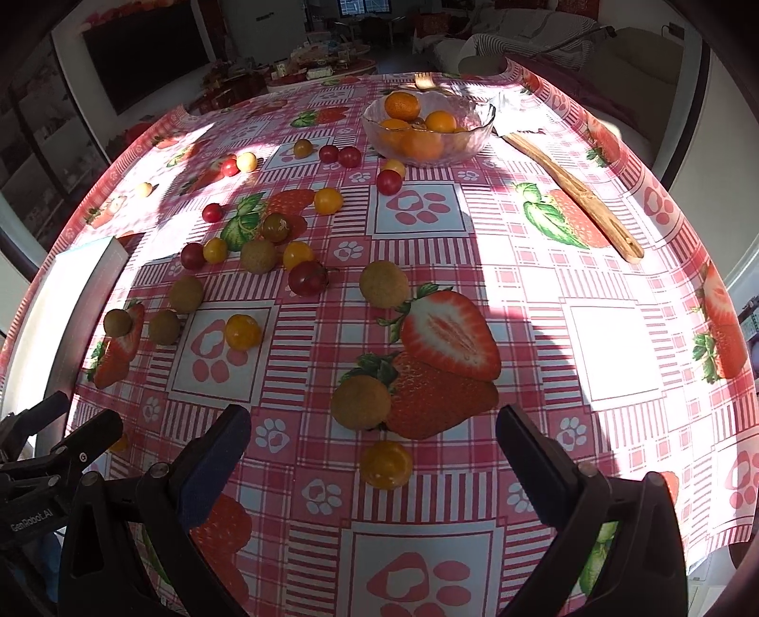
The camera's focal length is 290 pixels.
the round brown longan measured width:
2.6cm
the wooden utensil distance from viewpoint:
19.2cm
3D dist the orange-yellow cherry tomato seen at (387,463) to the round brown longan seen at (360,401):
2.9cm
